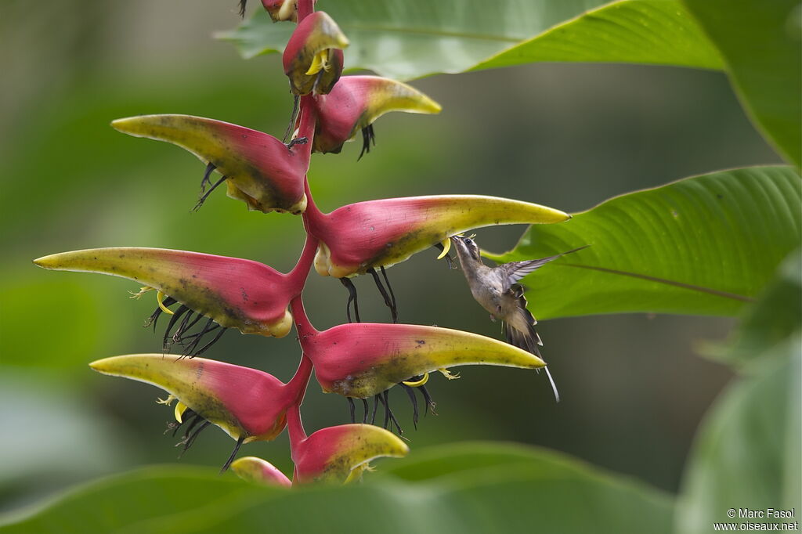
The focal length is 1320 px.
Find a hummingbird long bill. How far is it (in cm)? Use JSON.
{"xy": [505, 294], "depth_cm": 87.8}
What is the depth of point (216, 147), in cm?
71.3
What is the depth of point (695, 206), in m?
0.877
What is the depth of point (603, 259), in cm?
90.2
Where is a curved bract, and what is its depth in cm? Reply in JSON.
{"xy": [408, 229], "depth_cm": 72.8}
